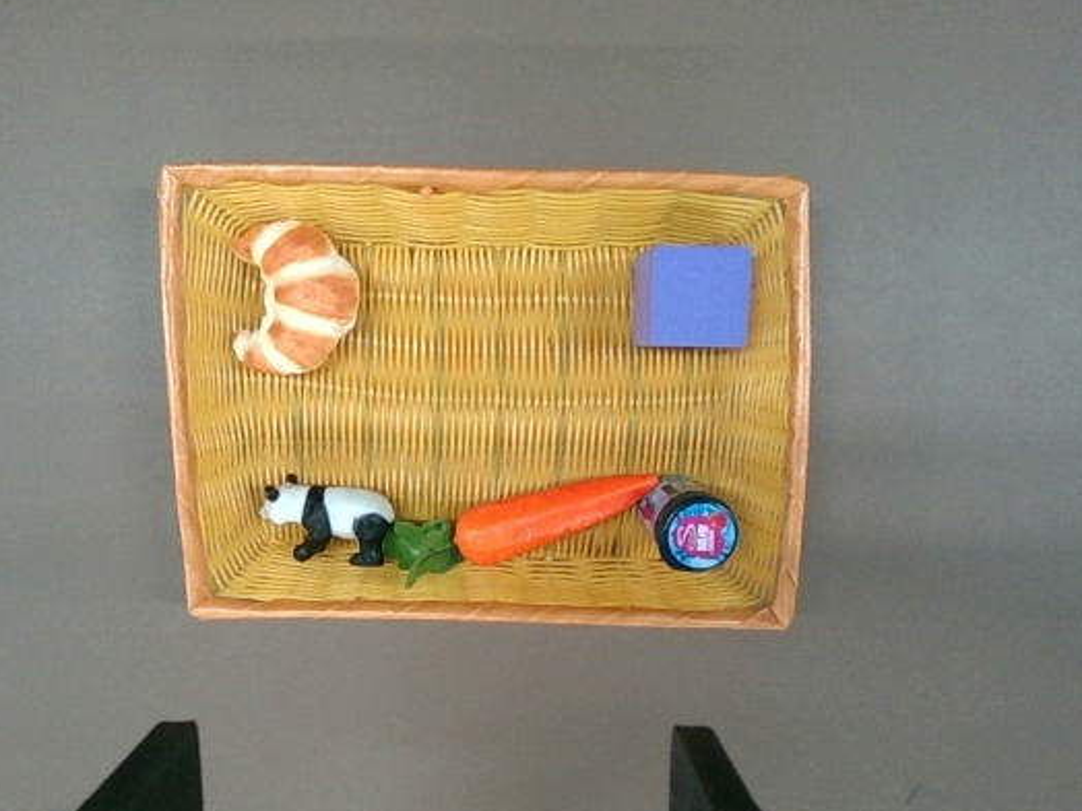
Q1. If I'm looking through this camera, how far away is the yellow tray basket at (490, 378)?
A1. I'd estimate 55.4 cm.

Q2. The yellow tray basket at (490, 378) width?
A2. I'd put it at 27.7 cm.

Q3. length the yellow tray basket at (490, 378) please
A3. I'd guess 39.6 cm.

